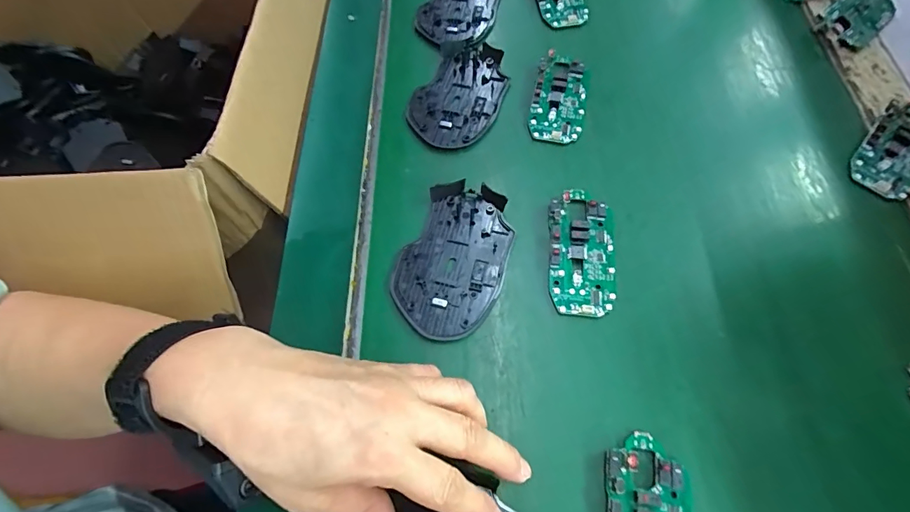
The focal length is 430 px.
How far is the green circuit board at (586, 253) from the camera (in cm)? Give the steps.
Edges: (581, 189), (581, 316)
Actual span ≈ 9.1 cm
Span in pixels = 316 − 189 = 127 px
Distance from the camera = focal length × actual span / span in pixels = 430 × 9.1 / 127 = 30.8 cm
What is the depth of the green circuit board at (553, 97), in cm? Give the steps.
Edges: (568, 58), (550, 142)
Actual span ≈ 7.5 cm
Span in pixels = √((568 − 550)² + (142 − 58)²) = 86 px
Distance from the camera = focal length × actual span / span in pixels = 430 × 7.5 / 86 = 37.5 cm
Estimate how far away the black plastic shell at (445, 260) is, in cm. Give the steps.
Edges: (492, 189), (419, 335)
Actual span ≈ 11.7 cm
Span in pixels = √((492 − 419)² + (335 − 189)²) = 163 px
Distance from the camera = focal length × actual span / span in pixels = 430 × 11.7 / 163 = 30.9 cm
